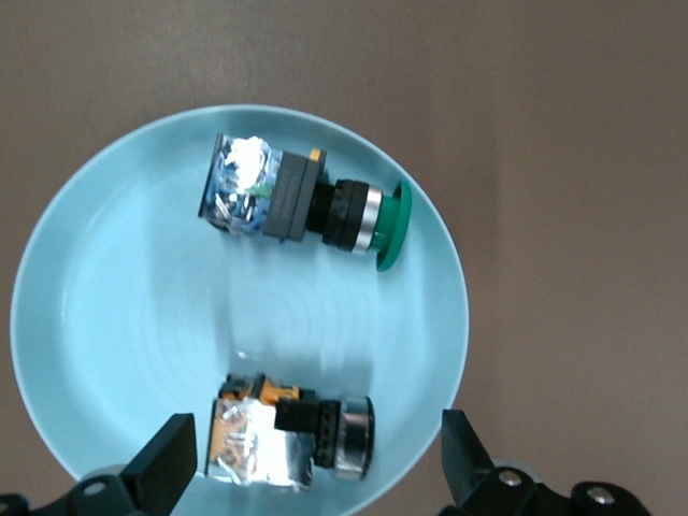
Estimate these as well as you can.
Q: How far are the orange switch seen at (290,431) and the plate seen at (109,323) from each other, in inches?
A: 3.6 in
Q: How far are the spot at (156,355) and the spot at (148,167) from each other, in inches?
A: 3.2 in
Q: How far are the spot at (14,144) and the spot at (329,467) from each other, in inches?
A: 7.4 in
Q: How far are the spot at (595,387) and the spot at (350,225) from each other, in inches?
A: 6.2 in
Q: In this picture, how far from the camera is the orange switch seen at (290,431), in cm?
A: 17.1 cm
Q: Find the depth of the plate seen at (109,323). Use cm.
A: 18.0 cm
